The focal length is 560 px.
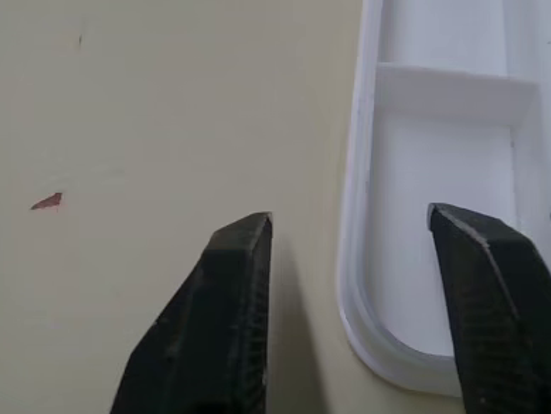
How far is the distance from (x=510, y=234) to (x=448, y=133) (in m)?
0.056

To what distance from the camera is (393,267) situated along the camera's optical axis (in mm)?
113

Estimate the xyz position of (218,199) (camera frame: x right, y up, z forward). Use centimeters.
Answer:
(-1.2, 0.2, 12.2)

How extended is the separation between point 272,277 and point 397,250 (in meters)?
0.026

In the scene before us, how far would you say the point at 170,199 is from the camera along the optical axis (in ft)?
0.404

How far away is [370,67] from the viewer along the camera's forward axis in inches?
5.00

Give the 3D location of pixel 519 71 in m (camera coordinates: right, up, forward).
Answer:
(0.063, 0.035, 0.139)

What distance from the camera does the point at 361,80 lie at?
0.414 ft

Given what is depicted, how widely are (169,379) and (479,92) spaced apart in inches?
3.99

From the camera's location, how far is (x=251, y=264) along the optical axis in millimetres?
78

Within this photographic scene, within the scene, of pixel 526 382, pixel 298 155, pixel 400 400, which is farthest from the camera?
pixel 298 155

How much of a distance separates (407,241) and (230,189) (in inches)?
1.56

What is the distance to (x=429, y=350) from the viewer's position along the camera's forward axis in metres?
0.105

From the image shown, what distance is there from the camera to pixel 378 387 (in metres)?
0.102

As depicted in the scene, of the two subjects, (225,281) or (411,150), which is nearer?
(225,281)

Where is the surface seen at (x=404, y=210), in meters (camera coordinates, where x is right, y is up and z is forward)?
(0.028, -0.001, 0.120)

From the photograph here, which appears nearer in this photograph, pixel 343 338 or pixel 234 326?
pixel 234 326

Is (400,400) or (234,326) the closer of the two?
(234,326)

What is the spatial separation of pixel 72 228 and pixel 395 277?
2.73 inches

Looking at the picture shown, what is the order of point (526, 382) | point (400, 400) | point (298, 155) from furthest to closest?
point (298, 155)
point (400, 400)
point (526, 382)

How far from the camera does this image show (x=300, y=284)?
111 mm

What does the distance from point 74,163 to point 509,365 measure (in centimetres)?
10.1

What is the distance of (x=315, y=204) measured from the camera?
0.390 feet
